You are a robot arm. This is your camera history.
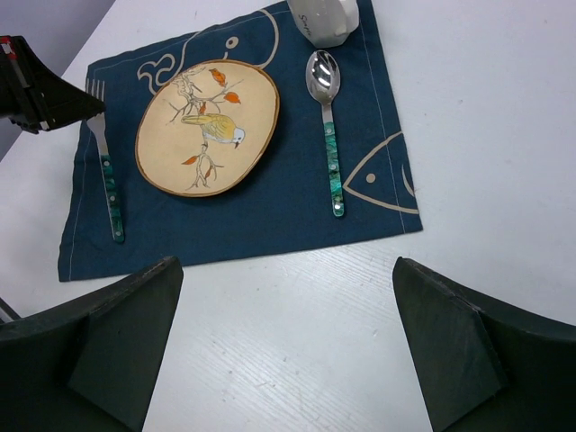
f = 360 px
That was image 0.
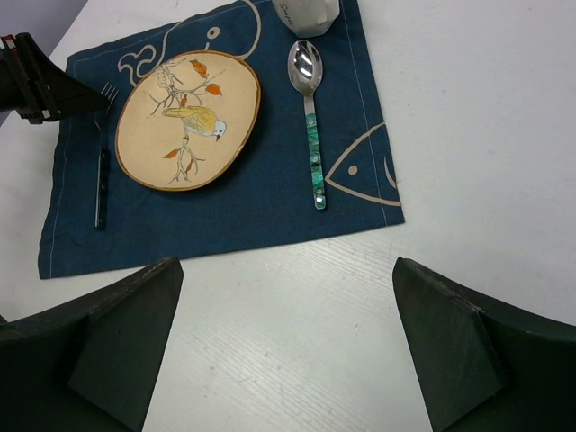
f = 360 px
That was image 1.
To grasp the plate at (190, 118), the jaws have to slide left.
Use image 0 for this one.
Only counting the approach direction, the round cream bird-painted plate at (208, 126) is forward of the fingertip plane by 306 mm.
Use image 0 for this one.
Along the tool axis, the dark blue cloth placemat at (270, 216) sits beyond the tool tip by 181 mm.
